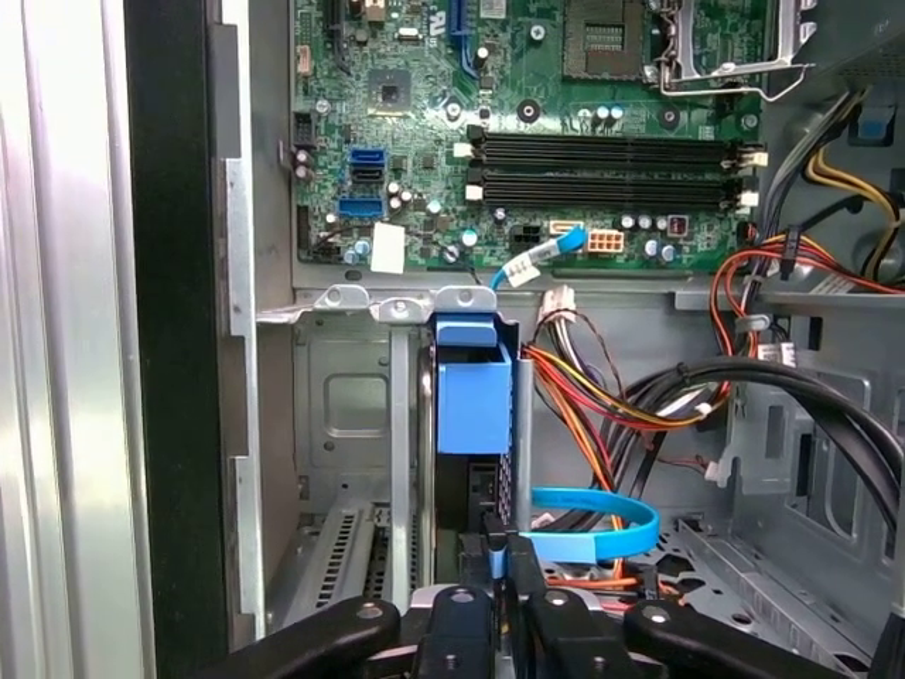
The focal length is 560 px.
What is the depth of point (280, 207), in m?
0.27
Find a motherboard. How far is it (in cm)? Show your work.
Pixel: (485, 126)
Edge pixels: (293, 136), (757, 136)
Size in pixels = 757 - 293 = 464 px
Physical size: about 24.4 cm
Depth = focal length * physical size / size in pixels = 560 * 24.4 / 464 = 29.4 cm
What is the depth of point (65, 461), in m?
0.31
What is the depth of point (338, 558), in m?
0.25
